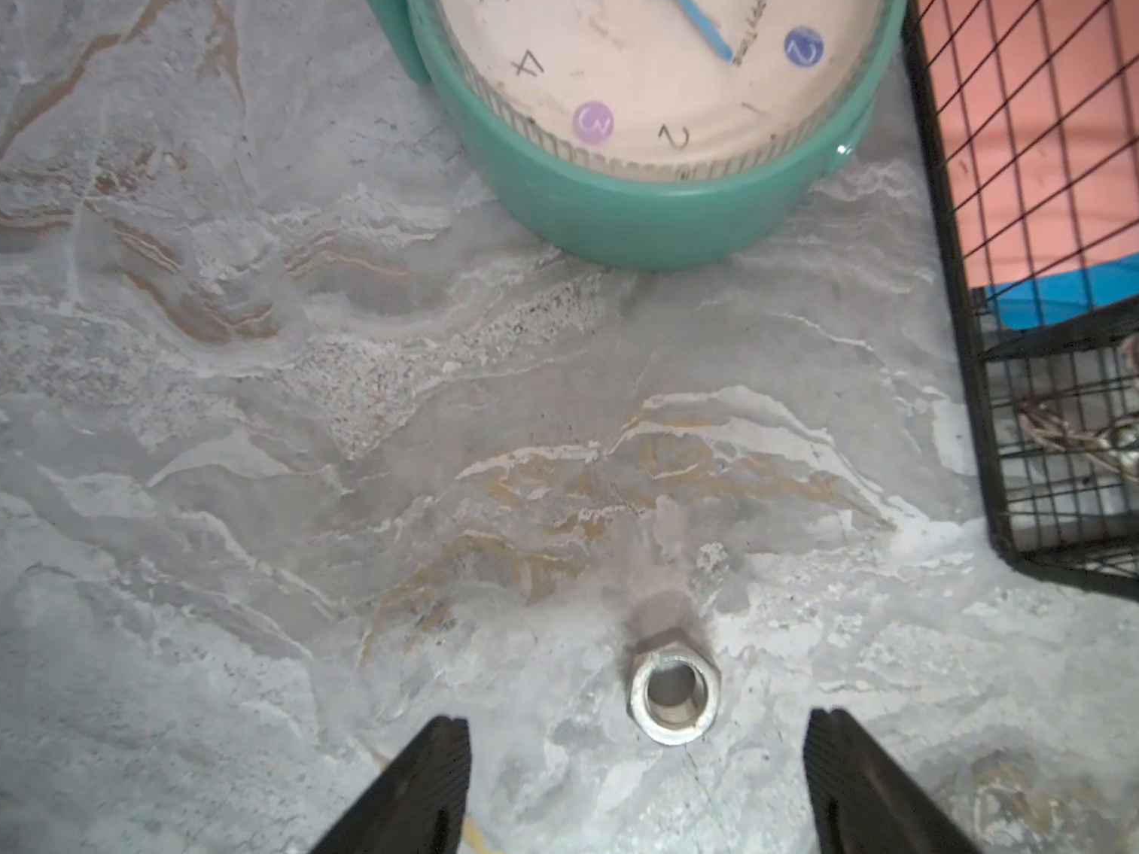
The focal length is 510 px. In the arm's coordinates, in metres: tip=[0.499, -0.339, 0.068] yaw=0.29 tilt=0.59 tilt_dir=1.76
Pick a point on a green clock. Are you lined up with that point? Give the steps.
Green clock: at (633, 208)
Going straight down, the gripper lands at: (626, 654)
Error right in the image ≈ 0.000 m
Error up in the image ≈ 0.104 m
Image right, in the arm's axes = (cos(yaw), sin(yaw)) = (cos(0.29), sin(0.29)) = (0.958, 0.286)
Image up, in the arm's axes = (-sin(yaw), cos(yaw)) = (-0.286, 0.958)
Move = error right · image right + error up · image up = 0.000 · (0.958, 0.286) + 0.104 · (-0.286, 0.958) = (-0.030, 0.100) m
Goal = tip + move = (0.499, -0.339) + (-0.030, 0.100) = (0.469, -0.239) m
Length of the move = √((-0.030)² + 0.100²) = 0.104 m
Lined up (within 0.02 m)? 0.104 ≥ 0.02, so no
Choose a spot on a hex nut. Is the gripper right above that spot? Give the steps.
Hex nut: at (672, 697)
Going straight down, the gripper lands at: (626, 654)
Error right in the image ≈ 0.012 m
Error up in the image ≈ -0.011 m
Image right, in the arm's axes = (cos(yaw), sin(yaw)) = (cos(0.29), sin(0.29)) = (0.958, 0.286)
Image up, in the arm's axes = (-sin(yaw), cos(yaw)) = (-0.286, 0.958)
Move = error right · image right + error up · image up = 0.012 · (0.958, 0.286) + (-0.011) · (-0.286, 0.958) = (0.015, -0.007) m
Goal = tip + move = (0.499, -0.339) + (0.015, -0.007) = (0.514, -0.346) m
Length of the move = √(0.015² + (-0.007)²) = 0.017 m
Lined up (within 0.02 m)? 0.017 < 0.02, so yes
